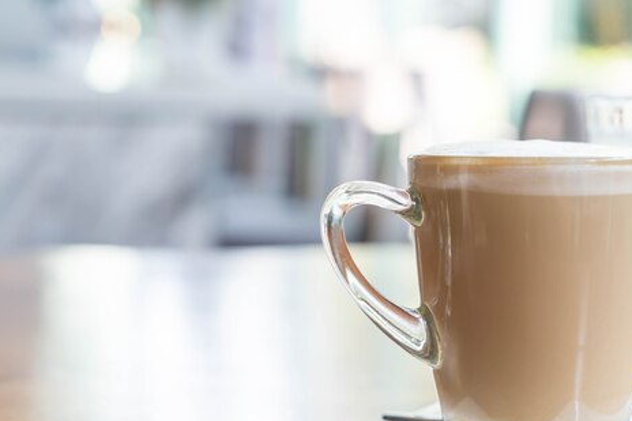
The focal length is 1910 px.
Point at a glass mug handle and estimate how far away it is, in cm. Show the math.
Location: (358, 285)
Edge pixels: (346, 183), (432, 367)
Span in the image = √((432 - 346)² + (367 - 183)²) = 203 px
Real span ≈ 6.5 cm
Depth = focal length · real span / span in the image = 1910 · 6.5 / 203 = 61.2 cm
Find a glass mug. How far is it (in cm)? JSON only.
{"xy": [523, 296], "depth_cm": 58.3}
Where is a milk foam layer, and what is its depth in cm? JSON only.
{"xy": [541, 168], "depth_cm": 57.0}
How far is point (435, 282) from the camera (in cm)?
60.3
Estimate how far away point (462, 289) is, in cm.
59.2
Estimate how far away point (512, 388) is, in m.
0.591
